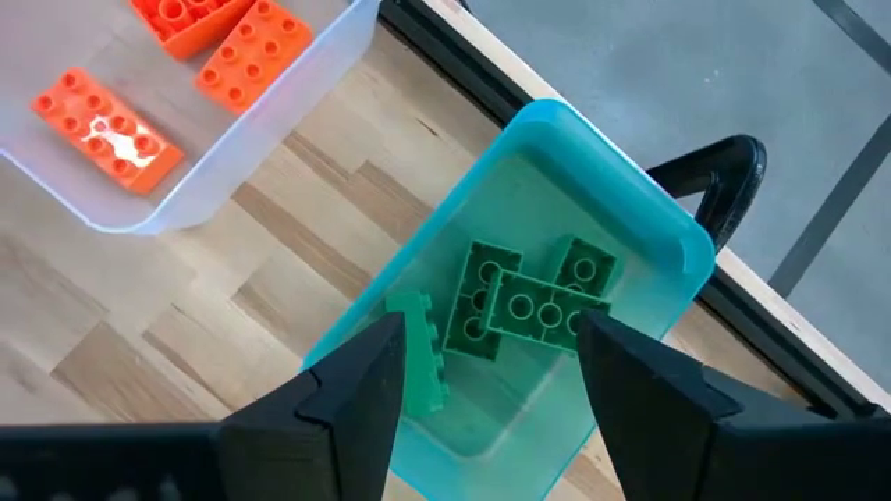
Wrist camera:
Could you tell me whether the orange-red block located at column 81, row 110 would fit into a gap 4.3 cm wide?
Yes.
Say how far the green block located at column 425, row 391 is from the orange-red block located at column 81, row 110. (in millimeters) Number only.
231
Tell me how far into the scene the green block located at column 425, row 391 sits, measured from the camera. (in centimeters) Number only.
23.6
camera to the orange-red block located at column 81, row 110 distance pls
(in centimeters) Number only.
23.2
